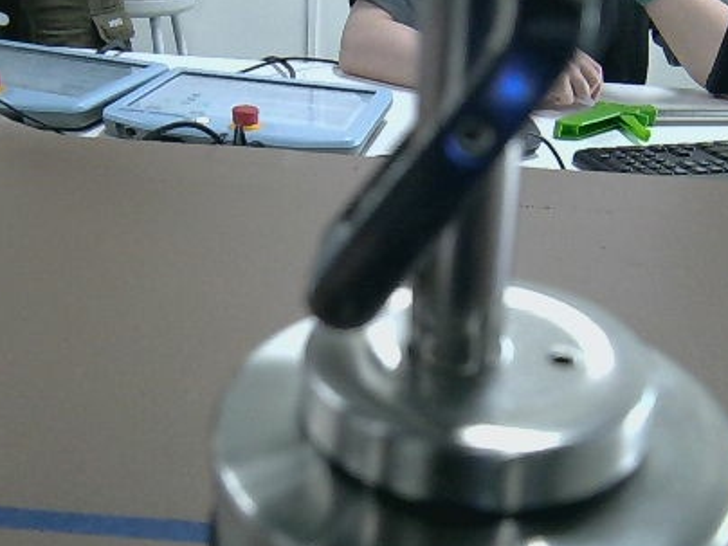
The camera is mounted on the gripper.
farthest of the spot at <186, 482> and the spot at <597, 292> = the spot at <597, 292>
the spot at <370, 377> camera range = 140 millimetres
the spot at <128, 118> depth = 930 millimetres
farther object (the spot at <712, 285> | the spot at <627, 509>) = the spot at <712, 285>
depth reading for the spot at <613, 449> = 129 millimetres
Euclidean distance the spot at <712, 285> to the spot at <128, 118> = 664 millimetres
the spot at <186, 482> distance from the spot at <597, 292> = 264 millimetres
